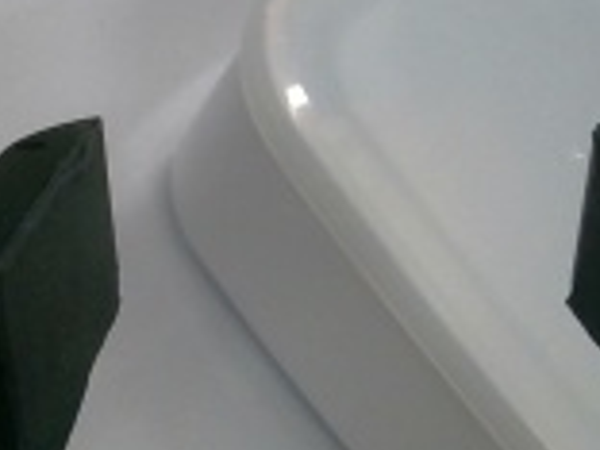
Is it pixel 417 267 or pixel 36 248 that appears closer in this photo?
pixel 36 248

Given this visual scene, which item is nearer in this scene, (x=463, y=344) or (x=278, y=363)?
(x=463, y=344)

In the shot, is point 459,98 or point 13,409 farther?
point 459,98

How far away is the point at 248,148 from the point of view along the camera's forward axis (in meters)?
0.151

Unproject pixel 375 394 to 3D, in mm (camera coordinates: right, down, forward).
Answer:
(15, 33, 166)

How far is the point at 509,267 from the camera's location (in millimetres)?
148

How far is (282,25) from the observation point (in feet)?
0.473

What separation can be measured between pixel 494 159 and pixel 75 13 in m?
0.110

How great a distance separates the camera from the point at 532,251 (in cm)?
15.2

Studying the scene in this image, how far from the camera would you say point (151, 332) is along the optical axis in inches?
7.10

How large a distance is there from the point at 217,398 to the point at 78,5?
0.101 m

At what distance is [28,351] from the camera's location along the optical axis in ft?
0.265

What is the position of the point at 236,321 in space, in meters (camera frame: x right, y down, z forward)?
(-0.014, 0.022, 0.191)

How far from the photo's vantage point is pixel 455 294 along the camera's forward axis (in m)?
0.139

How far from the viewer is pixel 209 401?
0.180 meters

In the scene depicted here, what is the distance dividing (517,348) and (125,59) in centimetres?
11.9

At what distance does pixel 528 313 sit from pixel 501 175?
2.8 cm

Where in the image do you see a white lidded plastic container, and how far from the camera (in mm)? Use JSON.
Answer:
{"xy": [459, 194], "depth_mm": 149}
